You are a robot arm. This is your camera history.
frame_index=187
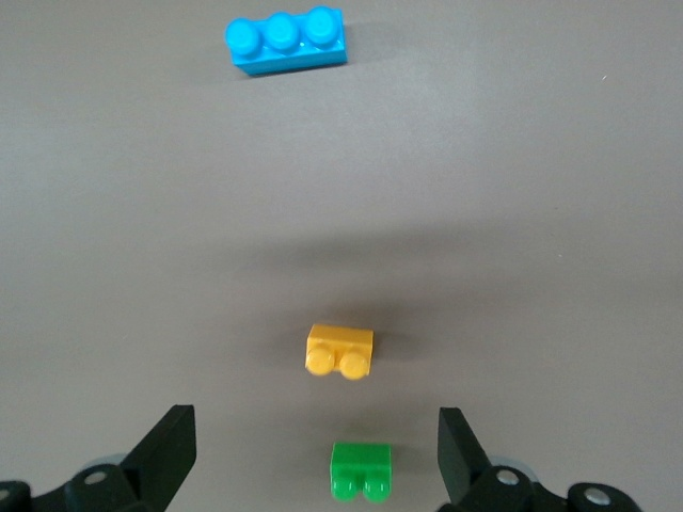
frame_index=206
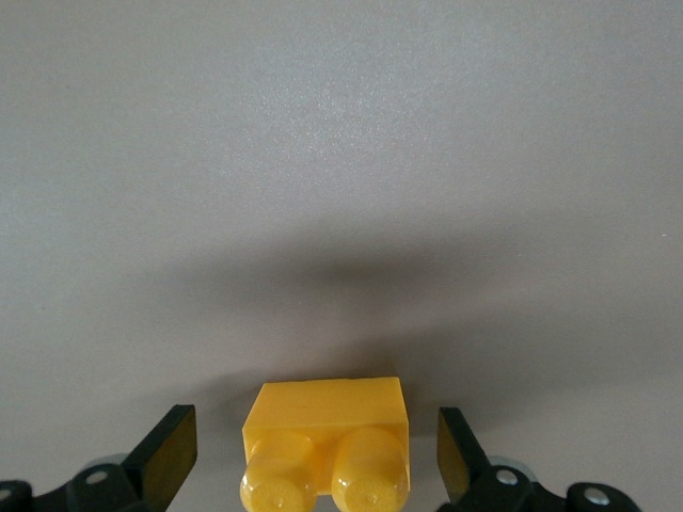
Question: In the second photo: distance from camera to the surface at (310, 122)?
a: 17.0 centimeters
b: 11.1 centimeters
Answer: a

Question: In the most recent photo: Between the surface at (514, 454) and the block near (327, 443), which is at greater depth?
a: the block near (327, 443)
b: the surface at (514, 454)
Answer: b

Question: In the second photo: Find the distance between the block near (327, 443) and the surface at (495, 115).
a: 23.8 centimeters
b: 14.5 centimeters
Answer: b

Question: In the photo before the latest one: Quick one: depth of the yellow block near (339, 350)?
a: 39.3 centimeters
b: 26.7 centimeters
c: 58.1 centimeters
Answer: a

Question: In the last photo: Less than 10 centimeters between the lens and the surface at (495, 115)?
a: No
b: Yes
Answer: a

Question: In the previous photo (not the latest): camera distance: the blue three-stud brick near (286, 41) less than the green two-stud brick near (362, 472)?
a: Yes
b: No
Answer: a

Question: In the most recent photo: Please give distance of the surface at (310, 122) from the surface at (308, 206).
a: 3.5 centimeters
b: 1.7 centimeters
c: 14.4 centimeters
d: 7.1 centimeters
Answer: a

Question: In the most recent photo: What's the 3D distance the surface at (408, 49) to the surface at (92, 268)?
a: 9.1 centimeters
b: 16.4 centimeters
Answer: b

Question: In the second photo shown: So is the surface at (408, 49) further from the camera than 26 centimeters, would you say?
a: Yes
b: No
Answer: b

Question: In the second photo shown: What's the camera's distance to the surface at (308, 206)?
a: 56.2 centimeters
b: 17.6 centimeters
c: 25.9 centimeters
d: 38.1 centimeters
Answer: b

